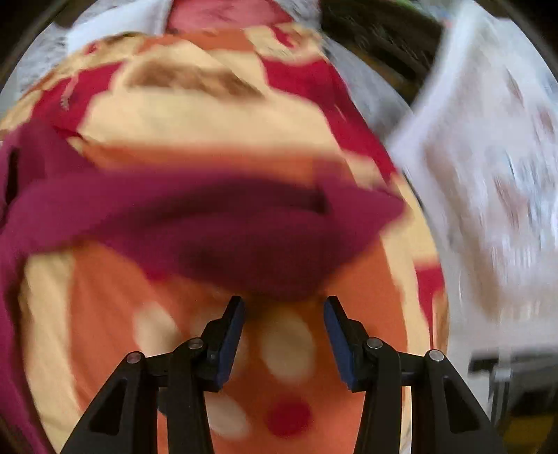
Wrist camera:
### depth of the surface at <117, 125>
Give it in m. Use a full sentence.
Seen from the camera, the surface at <117, 125> lies at a depth of 0.130 meters.

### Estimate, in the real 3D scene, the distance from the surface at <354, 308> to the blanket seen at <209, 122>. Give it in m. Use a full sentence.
In the real scene, the surface at <354, 308> and the blanket seen at <209, 122> are separated by 0.185 meters, point to point.

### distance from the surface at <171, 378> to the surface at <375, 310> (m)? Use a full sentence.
The surface at <171, 378> and the surface at <375, 310> sit about 0.124 meters from each other.

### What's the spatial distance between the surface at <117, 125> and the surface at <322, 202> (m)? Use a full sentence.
From the surface at <117, 125> to the surface at <322, 202> it is 0.195 meters.

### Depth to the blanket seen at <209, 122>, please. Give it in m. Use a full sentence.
The picture puts the blanket seen at <209, 122> at a depth of 0.157 meters.

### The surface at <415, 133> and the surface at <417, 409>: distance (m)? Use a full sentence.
The vector from the surface at <415, 133> to the surface at <417, 409> has a length of 0.340 meters.

